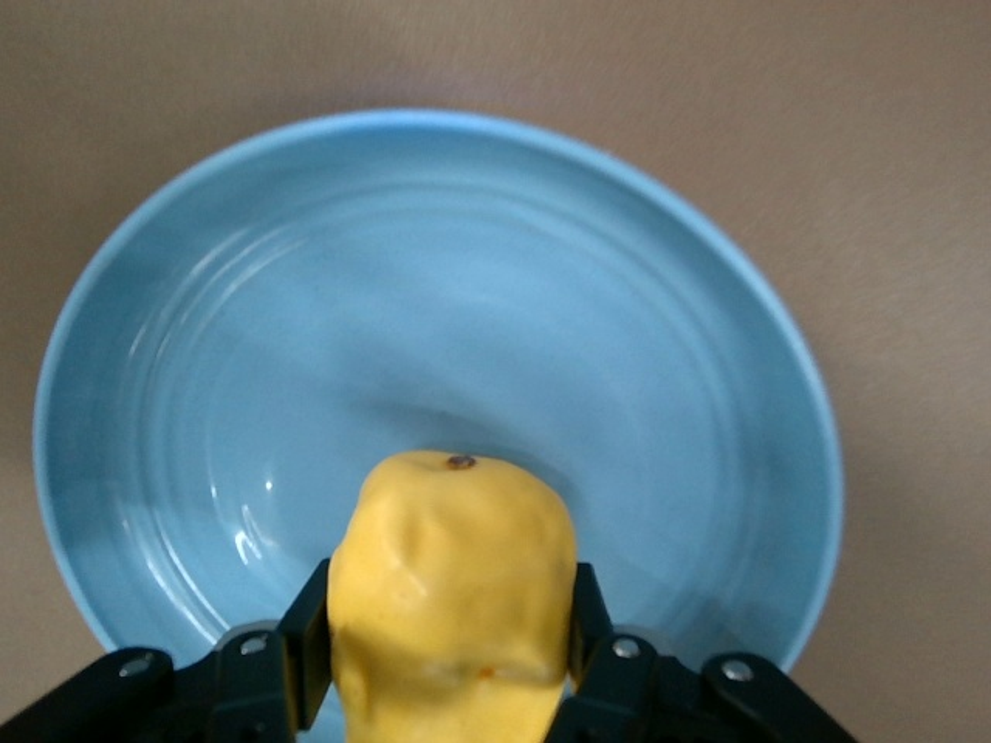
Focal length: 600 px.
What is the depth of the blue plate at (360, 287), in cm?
13.7
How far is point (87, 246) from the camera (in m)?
0.155
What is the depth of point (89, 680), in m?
0.103
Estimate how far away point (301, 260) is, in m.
0.145
